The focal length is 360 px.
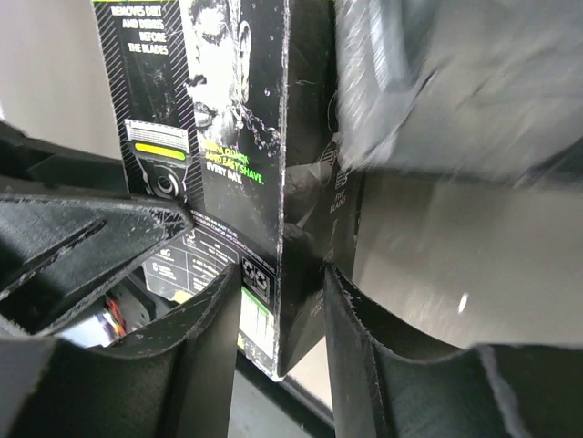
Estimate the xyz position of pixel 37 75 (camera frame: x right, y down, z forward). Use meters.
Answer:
(-0.246, -0.142, 0.342)

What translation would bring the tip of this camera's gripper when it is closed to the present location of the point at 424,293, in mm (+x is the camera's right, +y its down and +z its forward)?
(61, 10, 3)

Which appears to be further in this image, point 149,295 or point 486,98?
point 149,295

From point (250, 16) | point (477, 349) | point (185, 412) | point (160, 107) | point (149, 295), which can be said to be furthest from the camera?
point (149, 295)

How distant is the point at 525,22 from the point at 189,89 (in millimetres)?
97

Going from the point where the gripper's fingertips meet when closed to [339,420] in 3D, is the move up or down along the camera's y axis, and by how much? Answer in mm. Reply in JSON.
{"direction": "down", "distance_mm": 35}

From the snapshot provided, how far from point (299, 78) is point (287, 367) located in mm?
109

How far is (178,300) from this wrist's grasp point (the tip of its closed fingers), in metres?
0.07

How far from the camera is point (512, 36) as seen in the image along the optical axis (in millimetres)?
62

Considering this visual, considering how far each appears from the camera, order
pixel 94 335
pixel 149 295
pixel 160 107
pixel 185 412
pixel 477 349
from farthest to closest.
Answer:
1. pixel 94 335
2. pixel 149 295
3. pixel 160 107
4. pixel 185 412
5. pixel 477 349

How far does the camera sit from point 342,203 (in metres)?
0.13

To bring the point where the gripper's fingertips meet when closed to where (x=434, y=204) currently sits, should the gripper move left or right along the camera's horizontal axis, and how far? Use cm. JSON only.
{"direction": "right", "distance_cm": 5.8}

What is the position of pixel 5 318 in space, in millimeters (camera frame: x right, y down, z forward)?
(-112, 37, 137)

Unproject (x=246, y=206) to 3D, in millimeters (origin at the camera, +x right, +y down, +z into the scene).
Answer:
(-16, -5, 124)

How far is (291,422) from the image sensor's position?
10.14 inches

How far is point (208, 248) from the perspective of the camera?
151 mm

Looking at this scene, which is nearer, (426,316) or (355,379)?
(355,379)

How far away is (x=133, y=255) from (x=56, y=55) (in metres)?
0.25

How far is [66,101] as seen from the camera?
12.65 inches

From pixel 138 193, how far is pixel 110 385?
0.14 m

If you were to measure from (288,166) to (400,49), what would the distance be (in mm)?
44

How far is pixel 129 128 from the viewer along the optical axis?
0.15 m

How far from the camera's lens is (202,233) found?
150mm

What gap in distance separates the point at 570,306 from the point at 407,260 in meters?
0.06

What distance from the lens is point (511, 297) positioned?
129mm

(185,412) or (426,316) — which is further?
(426,316)

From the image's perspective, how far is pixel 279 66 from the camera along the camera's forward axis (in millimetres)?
95
